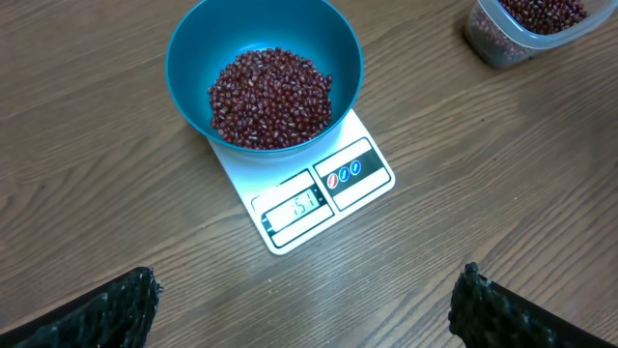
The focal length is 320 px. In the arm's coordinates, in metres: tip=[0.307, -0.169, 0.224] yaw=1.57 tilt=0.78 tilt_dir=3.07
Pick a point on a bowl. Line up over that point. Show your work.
Bowl: pixel (193, 58)
Spot straight below the gripper: (293, 280)
Error right in the image: about -0.101 m
Error up in the image: about 0.199 m
Image right, in the arm's axes = (cos(yaw), sin(yaw)) = (cos(1.57), sin(1.57)) = (0.001, 1.000)
Image up, in the arm's axes = (-sin(yaw), cos(yaw)) = (-1.000, 0.001)
Move = error right * image right + error up * image up = -0.101 * (0.001, 1.000) + 0.199 * (-1.000, 0.001) = (-0.199, -0.101) m
New position = tip + move = (0.307, -0.169) + (-0.199, -0.101) = (0.108, -0.270) m
Distance to move = sqrt((-0.199)^2 + (-0.101)^2) = 0.223 m
Lined up before the move (within 0.02 m)? 0.223 >= 0.02, so no
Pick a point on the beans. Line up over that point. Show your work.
Beans: pixel (270, 97)
Spot straight below the gripper: (293, 280)
Error right in the image: about -0.027 m
Error up in the image: about 0.171 m
Image right, in the arm's axes = (cos(yaw), sin(yaw)) = (cos(1.57), sin(1.57)) = (0.001, 1.000)
Image up, in the arm's axes = (-sin(yaw), cos(yaw)) = (-1.000, 0.001)
Move = error right * image right + error up * image up = -0.027 * (0.001, 1.000) + 0.171 * (-1.000, 0.001) = (-0.171, -0.027) m
New position = tip + move = (0.307, -0.169) + (-0.171, -0.027) = (0.136, -0.196) m
Distance to move = sqrt((-0.171)^2 + (-0.027)^2) = 0.173 m
Lined up before the move (within 0.02 m)? 0.173 >= 0.02, so no
